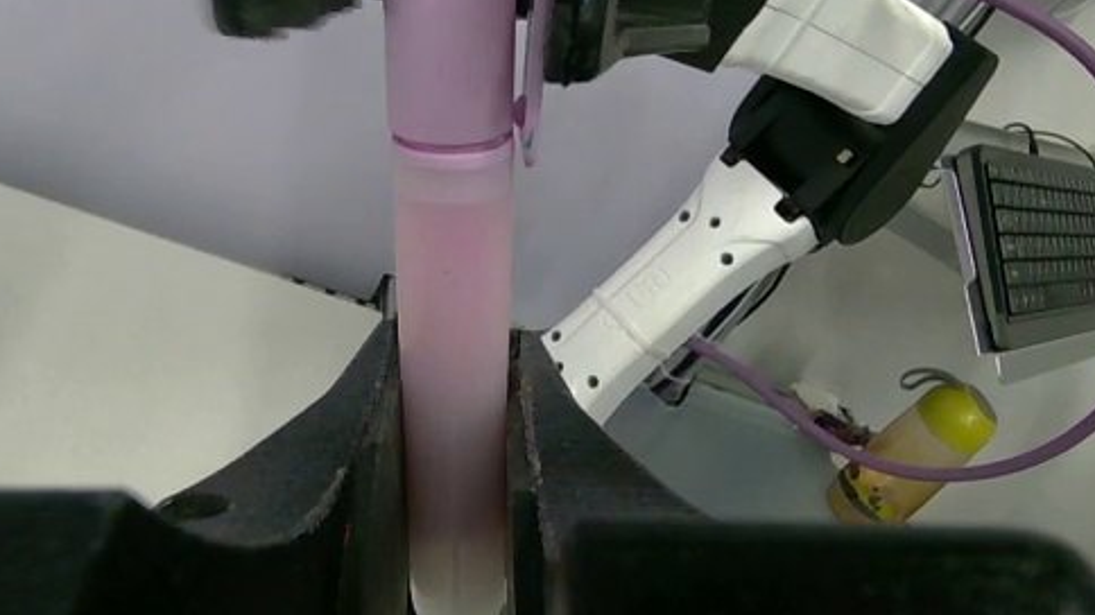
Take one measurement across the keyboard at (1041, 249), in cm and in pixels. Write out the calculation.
True size ≈ 14.4 cm
Edge pixels: (1026, 155), (1055, 338)
Apparent size = √((1055 - 1026)² + (338 - 155)²) = 185 px
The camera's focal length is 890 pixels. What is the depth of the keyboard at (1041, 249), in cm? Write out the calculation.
Distance = focal length · true size / apparent size = 890 · 14.4 / 185 = 69.3 cm
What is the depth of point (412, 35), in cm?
9.1
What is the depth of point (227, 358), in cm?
66.0
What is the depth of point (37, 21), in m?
0.66
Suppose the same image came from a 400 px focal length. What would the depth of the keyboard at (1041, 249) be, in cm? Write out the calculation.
Distance = focal length · true size / apparent size = 400 · 14.4 / 185 = 31.1 cm
